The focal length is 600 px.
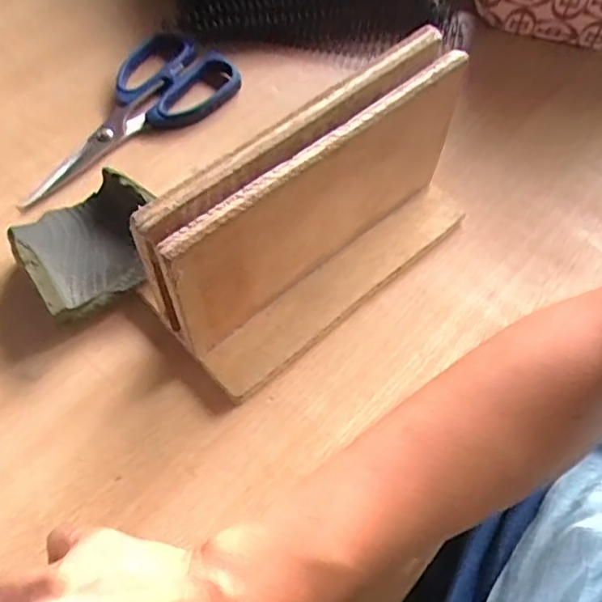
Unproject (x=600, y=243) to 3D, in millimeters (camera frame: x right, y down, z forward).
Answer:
(198, -38, 398)

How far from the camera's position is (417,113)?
0.319 meters

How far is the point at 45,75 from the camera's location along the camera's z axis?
450 mm

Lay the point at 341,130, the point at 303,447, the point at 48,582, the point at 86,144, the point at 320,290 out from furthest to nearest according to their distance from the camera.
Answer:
the point at 86,144
the point at 320,290
the point at 303,447
the point at 341,130
the point at 48,582

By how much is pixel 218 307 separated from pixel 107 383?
82 millimetres

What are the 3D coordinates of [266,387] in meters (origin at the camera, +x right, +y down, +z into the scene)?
(-0.019, 0.049, 0.337)

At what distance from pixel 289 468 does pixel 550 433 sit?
0.131 m

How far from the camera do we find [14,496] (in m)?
0.305

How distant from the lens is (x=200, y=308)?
0.295 meters

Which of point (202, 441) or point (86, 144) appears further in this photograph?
point (86, 144)

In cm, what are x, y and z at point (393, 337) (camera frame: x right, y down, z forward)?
(5.5, 2.2, 35.6)

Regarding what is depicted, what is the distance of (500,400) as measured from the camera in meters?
0.254

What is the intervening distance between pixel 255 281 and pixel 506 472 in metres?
0.152

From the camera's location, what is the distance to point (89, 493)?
30.5cm

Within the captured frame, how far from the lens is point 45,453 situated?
315mm

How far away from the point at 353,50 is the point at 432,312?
226 mm

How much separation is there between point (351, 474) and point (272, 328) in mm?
114

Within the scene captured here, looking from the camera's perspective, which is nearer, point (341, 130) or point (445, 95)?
point (341, 130)

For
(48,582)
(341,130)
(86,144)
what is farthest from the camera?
(86,144)

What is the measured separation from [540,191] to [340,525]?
0.275 m

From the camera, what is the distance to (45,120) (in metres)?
0.429

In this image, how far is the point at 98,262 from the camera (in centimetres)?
35.6

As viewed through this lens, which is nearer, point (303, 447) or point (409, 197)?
point (303, 447)
